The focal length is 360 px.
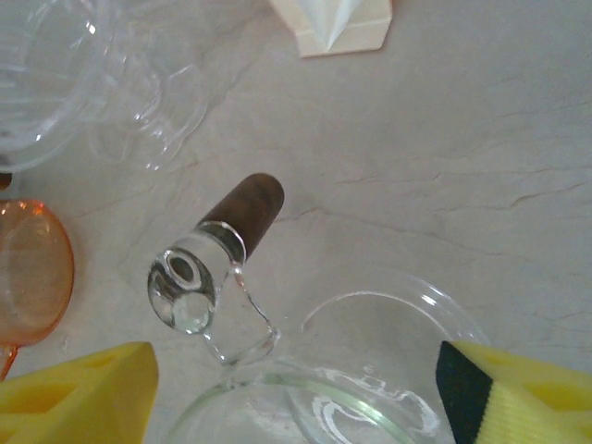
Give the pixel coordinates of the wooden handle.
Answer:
[245, 208]

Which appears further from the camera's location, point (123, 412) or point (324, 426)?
point (324, 426)

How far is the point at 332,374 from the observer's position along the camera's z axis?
18.5cm

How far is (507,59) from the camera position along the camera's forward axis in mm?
166

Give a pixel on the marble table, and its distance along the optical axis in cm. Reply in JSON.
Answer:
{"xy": [481, 140], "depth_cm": 16.8}

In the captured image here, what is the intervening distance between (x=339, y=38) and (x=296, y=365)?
174 millimetres

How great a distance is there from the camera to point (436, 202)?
17.3 centimetres

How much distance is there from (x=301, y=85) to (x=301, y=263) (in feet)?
0.321

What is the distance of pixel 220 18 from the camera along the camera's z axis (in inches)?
8.77

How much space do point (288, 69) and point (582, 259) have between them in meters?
0.169

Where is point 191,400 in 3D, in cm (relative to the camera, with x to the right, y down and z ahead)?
(-6.0, 10.5, 21.4)

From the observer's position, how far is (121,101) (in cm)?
24.7

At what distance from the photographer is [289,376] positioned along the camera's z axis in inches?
7.60

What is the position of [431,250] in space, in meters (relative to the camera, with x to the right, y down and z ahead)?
(0.066, 0.013, 0.172)

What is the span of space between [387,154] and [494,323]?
9.3cm

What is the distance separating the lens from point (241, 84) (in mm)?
215

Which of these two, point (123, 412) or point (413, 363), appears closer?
point (123, 412)

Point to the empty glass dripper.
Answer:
[370,319]

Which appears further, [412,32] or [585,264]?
[412,32]

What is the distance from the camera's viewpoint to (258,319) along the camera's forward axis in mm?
202
